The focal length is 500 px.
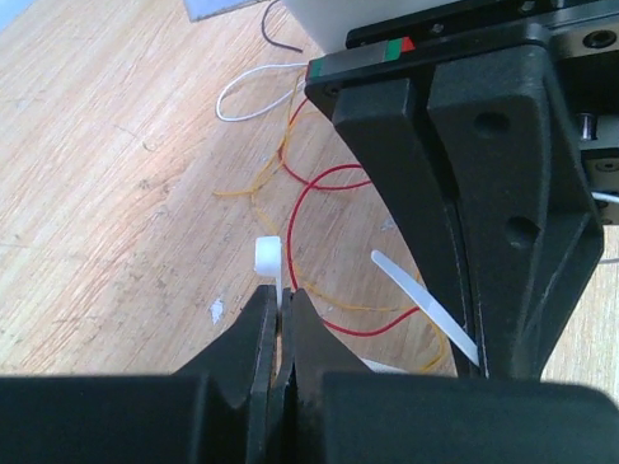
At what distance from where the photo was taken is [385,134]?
12.3cm

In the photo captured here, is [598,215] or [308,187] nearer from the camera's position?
[598,215]

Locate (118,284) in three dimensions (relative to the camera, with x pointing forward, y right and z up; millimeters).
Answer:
(310, -122, -33)

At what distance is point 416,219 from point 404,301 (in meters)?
0.13

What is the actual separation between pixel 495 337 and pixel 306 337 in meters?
0.07

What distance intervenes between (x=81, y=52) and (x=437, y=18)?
1.615 feet

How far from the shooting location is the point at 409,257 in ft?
0.94

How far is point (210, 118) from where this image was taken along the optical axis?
397mm

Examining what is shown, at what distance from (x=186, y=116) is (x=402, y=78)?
1.038 feet

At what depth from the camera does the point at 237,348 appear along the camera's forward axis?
0.303 ft

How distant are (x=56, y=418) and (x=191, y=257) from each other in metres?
0.29

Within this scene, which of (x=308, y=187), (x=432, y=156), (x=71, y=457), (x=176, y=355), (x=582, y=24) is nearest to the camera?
(x=71, y=457)

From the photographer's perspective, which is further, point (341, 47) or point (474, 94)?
point (341, 47)

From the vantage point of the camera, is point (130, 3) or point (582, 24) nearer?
point (582, 24)

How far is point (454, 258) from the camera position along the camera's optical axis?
142 millimetres

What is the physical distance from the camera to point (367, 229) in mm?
302

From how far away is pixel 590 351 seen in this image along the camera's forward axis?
0.24 metres

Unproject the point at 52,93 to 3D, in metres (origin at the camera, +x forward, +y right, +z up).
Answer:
(0.469, -0.250, 0.135)

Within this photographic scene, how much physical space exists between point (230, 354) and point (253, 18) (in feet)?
1.49

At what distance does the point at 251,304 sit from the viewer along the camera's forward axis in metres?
0.12

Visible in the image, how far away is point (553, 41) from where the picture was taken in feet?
0.36

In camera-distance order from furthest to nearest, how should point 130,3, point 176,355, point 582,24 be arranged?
point 130,3 > point 176,355 > point 582,24

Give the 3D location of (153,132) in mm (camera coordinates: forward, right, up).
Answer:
(401, -128, 81)
